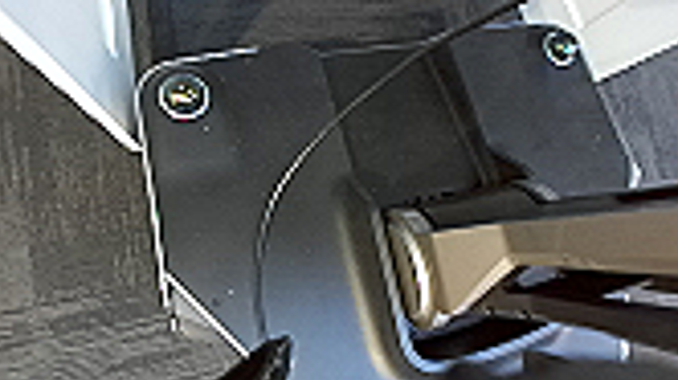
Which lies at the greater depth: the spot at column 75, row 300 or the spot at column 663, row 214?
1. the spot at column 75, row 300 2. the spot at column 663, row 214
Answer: 1. the spot at column 75, row 300
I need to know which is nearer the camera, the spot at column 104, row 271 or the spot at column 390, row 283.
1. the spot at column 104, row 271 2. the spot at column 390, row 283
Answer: 2. the spot at column 390, row 283
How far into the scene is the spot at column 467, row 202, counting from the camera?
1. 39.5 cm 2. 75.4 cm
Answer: 1. 39.5 cm
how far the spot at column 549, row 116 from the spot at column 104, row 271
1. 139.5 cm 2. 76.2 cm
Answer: 2. 76.2 cm
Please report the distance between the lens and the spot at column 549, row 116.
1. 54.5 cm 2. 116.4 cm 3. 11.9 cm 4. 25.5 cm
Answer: 1. 54.5 cm
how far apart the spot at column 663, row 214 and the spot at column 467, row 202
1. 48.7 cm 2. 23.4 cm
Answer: 2. 23.4 cm
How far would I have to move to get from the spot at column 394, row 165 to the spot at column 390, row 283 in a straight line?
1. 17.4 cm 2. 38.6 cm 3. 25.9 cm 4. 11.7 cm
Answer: 1. 17.4 cm
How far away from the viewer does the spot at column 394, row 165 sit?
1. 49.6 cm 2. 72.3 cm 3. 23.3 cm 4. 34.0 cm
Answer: 1. 49.6 cm
